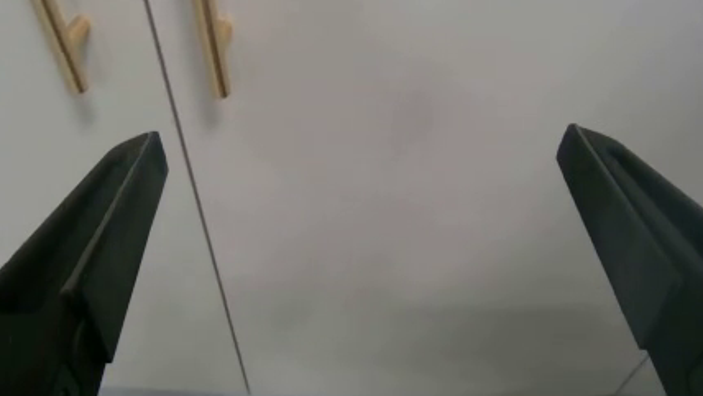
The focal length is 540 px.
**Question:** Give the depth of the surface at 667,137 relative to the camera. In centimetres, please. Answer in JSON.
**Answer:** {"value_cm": 34}

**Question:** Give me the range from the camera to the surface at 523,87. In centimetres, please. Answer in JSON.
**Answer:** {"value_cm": 31}

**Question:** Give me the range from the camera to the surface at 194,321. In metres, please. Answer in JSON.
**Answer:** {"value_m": 0.51}

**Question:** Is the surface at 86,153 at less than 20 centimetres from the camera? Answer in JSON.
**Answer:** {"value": false}

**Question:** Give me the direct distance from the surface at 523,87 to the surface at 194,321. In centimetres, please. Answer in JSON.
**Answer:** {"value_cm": 37}

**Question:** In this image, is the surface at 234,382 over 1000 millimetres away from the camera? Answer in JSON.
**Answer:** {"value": false}

